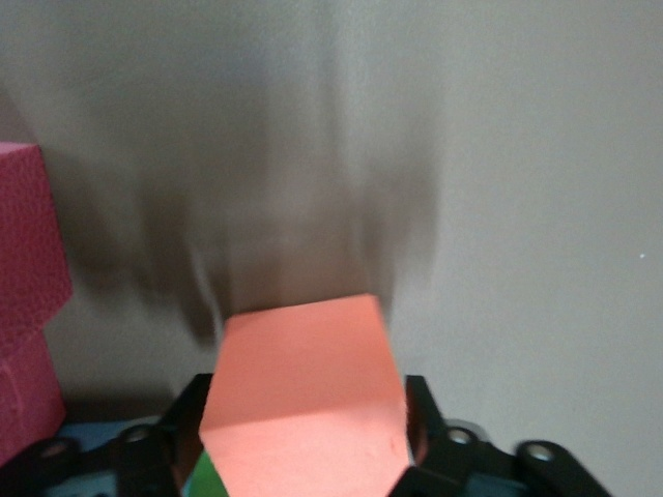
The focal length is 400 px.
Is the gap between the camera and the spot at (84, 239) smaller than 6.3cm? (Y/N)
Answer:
N
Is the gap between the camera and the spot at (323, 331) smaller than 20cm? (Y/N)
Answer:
Y
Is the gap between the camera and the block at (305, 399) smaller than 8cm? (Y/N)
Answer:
N
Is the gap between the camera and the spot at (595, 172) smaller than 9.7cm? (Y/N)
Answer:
N
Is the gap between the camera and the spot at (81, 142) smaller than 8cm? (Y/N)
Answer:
N
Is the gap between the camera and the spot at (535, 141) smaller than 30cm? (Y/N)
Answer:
Y
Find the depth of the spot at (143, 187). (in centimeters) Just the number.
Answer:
14.3
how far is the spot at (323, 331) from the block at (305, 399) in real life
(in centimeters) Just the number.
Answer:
3.1
